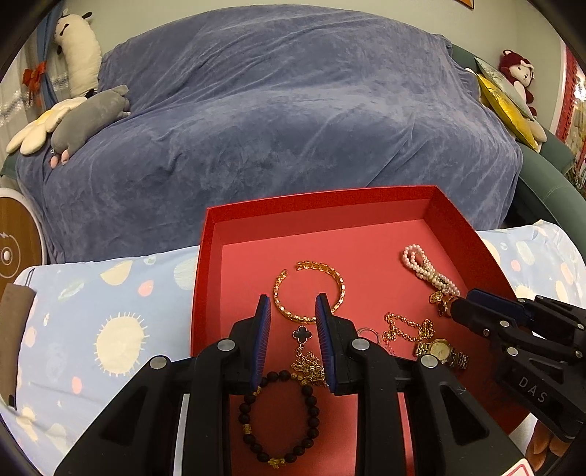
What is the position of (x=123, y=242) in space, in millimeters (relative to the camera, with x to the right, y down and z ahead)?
(-609, -12, 646)

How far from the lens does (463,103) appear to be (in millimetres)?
686

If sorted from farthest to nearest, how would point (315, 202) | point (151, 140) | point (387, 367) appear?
point (151, 140) > point (315, 202) > point (387, 367)

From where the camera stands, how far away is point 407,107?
61.1cm

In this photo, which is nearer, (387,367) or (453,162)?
(387,367)

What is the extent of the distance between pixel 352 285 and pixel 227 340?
5.31 inches

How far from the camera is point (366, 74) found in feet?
2.367

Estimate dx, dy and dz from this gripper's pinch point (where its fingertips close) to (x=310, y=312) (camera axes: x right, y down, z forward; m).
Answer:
(0.013, 0.018, 0.045)

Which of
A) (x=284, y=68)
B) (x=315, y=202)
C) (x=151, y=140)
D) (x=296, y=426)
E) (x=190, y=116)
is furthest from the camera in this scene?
(x=284, y=68)

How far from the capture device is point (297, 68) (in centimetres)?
69.6

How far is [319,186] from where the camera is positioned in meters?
0.603

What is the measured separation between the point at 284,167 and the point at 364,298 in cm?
47.0

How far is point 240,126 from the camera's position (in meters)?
0.514

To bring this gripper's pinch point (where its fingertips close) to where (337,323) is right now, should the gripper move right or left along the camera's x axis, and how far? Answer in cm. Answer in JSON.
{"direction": "right", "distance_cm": 1.9}

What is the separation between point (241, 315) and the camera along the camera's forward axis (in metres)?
0.174

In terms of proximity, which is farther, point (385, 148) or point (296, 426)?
point (385, 148)

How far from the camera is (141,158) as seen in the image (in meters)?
0.504

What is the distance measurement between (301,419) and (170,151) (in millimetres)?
643

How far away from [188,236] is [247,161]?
306 millimetres

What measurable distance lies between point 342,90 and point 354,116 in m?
0.252

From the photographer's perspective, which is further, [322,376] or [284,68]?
[284,68]

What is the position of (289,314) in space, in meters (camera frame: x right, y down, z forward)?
(-0.004, 0.052, 0.170)

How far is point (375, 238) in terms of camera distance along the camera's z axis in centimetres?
22.4

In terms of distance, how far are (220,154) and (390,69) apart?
0.862 metres

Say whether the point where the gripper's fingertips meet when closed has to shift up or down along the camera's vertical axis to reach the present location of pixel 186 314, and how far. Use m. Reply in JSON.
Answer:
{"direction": "down", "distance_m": 0.023}

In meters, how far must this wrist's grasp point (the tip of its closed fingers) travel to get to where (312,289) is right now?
0.060

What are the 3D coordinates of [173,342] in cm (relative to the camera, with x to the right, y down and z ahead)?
(-9.8, 7.9, 15.5)
